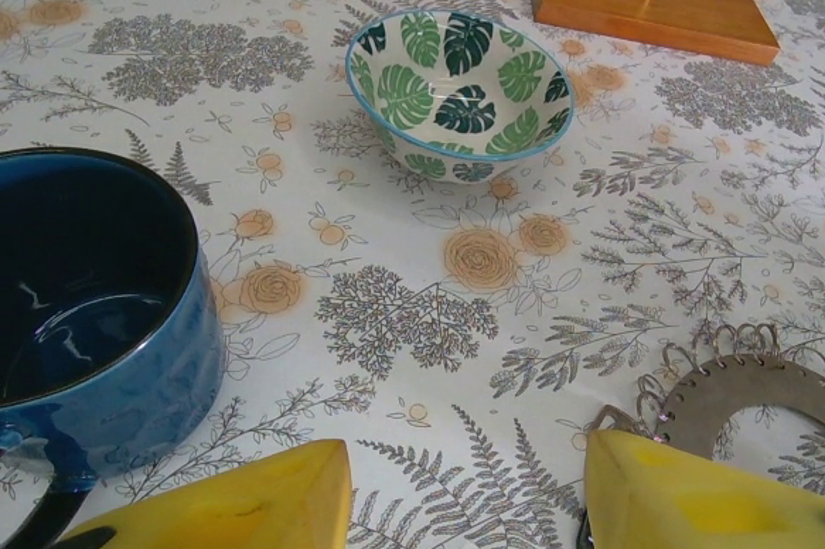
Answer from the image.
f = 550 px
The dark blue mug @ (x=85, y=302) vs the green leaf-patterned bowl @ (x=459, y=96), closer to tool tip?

the dark blue mug

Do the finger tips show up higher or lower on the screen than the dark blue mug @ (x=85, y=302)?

lower

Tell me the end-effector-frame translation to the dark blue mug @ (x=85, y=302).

left 15.3 cm / down 4.0 cm / forward 12.2 cm

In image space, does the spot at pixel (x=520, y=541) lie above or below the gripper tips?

below

